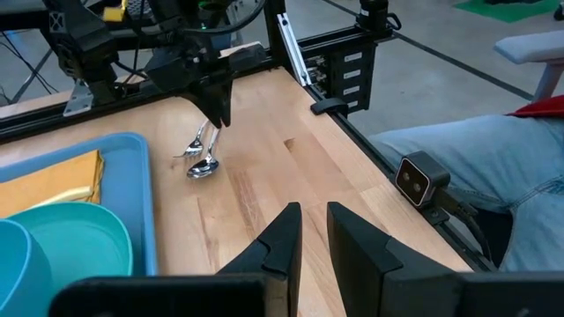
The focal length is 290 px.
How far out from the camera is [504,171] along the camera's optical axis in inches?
21.38

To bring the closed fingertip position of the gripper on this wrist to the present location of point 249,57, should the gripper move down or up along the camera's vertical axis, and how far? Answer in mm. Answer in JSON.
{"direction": "up", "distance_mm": 146}

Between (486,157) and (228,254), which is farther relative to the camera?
(486,157)

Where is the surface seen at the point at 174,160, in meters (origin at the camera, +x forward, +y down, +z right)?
(0.426, -0.001, -0.165)

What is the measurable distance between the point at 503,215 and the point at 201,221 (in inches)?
22.91

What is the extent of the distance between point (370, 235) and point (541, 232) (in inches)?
23.85

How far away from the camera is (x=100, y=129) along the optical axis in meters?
0.51

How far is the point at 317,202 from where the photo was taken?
0.34m

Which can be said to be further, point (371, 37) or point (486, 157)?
point (371, 37)

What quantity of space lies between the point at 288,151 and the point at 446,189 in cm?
20.5

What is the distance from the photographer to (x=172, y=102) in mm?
553

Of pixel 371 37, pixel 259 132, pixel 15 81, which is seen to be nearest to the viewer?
pixel 259 132

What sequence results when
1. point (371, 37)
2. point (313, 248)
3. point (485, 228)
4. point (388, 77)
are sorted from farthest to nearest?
point (388, 77) → point (371, 37) → point (485, 228) → point (313, 248)

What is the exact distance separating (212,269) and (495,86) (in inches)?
86.15

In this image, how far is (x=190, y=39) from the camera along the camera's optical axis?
339mm

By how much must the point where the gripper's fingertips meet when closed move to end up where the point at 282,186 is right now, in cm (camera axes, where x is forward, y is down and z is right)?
(25.3, 1.2, -1.3)

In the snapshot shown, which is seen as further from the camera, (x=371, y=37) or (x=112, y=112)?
(x=371, y=37)

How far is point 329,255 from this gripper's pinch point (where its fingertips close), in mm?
195

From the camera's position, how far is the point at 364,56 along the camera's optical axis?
659 mm

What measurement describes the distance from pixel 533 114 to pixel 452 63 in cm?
178.9

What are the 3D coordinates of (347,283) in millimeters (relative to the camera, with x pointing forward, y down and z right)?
(81, 35, 18)

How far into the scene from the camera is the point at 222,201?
357 mm

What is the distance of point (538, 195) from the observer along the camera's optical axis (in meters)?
0.52

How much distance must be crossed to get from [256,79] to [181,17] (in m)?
0.25

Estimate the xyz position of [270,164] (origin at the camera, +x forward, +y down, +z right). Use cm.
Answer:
(39.5, 0.4, -1.9)

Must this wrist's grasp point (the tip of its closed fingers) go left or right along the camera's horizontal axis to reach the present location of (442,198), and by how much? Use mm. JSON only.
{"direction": "right", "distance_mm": 148}

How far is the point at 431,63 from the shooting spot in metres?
2.15
